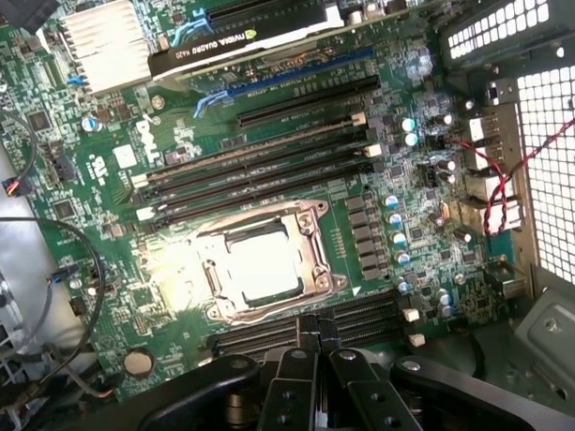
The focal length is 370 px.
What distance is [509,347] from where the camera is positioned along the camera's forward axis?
0.233 meters

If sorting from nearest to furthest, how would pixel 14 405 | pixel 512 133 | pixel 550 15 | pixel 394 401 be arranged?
pixel 394 401
pixel 550 15
pixel 512 133
pixel 14 405

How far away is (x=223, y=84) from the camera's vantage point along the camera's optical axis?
0.666 ft

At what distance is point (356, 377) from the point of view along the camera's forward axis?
95mm

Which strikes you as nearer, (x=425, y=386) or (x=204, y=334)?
(x=425, y=386)

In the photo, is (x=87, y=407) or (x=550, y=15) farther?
(x=87, y=407)

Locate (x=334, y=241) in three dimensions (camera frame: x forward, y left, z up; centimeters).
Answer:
(25.5, -3.2, -1.8)

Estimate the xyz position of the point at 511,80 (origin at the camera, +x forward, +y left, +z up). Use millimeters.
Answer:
(199, -122, 74)

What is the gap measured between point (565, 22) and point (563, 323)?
0.482 feet

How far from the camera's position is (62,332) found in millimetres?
287

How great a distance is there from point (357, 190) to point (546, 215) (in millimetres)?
107

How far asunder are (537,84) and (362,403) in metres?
0.182

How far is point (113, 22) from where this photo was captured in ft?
0.701

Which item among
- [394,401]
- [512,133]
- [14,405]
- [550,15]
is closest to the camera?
[394,401]

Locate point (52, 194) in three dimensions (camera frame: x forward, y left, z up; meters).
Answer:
(0.247, 0.158, 0.014)

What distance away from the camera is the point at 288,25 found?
0.159 metres

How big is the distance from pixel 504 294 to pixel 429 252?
5.3 centimetres

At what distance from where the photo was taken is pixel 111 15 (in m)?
0.212

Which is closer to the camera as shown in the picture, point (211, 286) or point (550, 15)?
point (550, 15)

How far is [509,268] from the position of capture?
0.815 feet

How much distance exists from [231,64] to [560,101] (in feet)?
0.498

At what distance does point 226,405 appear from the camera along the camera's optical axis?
95 mm

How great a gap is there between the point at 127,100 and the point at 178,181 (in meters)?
0.060
